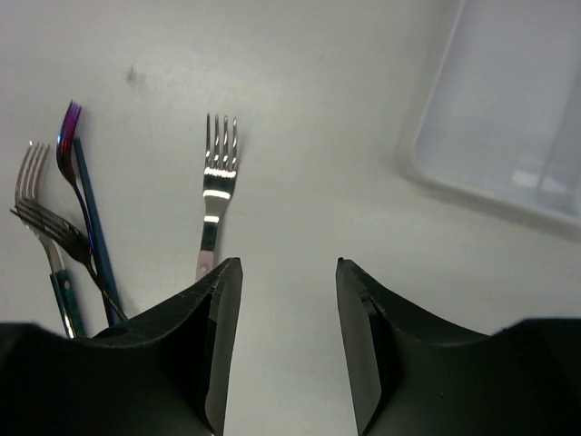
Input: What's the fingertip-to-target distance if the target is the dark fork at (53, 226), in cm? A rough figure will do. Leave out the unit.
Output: 22
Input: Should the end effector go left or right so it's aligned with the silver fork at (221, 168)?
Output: left
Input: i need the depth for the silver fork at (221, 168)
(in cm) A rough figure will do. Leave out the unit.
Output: 27
